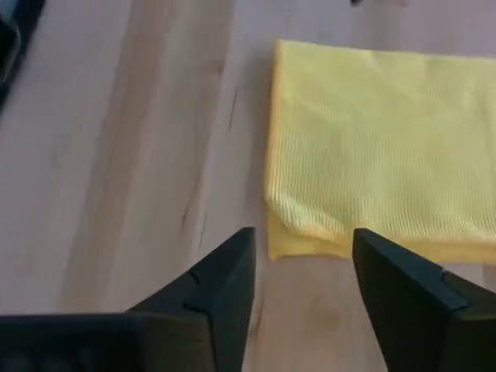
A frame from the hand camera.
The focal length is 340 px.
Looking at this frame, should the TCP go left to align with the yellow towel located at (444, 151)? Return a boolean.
False
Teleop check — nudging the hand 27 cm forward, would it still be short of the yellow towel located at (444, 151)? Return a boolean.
False
